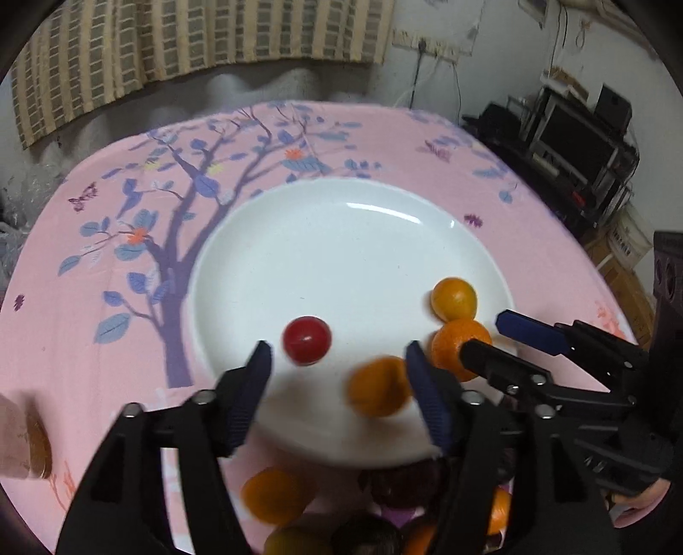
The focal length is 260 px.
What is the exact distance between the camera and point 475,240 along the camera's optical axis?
0.765 feet

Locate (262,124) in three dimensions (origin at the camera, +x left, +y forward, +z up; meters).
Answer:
(0.130, 0.382, 0.270)

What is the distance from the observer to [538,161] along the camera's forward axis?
779mm

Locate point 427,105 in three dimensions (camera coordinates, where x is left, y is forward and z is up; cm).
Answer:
(-39.4, 92.8, 77.9)

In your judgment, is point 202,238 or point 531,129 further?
point 531,129

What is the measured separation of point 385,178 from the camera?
1.075ft

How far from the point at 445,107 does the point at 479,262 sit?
44.49 inches

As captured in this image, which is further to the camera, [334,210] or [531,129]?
[531,129]

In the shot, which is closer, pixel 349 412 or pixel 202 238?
pixel 349 412

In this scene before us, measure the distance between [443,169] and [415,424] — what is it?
0.374m

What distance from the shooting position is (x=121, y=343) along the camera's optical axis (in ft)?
0.511

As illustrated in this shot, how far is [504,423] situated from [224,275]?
0.639 feet

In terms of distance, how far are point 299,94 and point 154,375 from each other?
0.980m

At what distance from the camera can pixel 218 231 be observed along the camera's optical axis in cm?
19.3

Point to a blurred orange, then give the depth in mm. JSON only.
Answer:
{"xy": [378, 387], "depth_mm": 134}

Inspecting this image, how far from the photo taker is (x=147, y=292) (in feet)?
0.616

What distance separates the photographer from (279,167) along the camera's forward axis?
12.23 inches

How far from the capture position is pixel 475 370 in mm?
121
